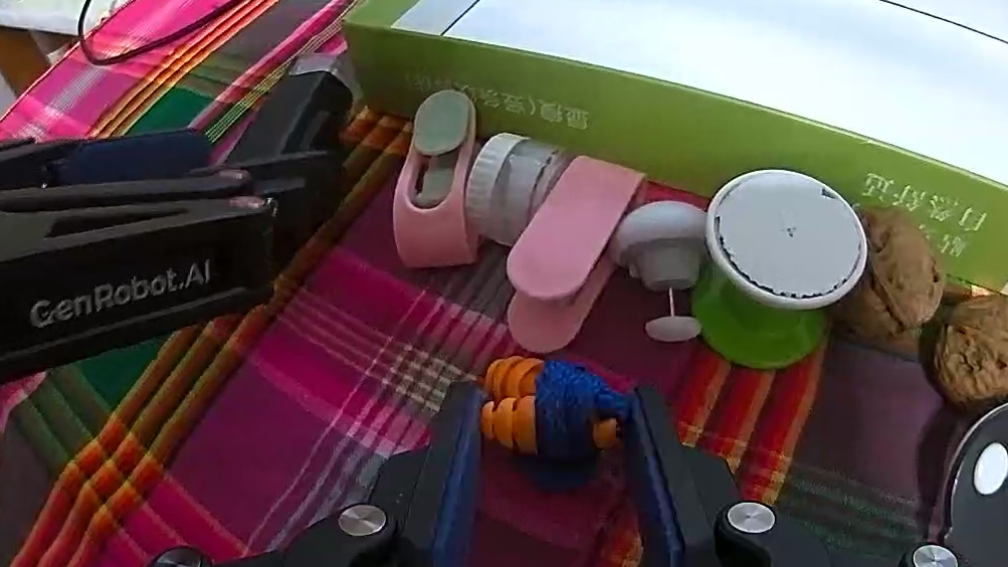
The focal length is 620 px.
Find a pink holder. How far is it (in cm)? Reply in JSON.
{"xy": [560, 267], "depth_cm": 12.7}
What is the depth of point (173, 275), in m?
0.089
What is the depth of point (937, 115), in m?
0.178
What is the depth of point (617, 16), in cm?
22.1
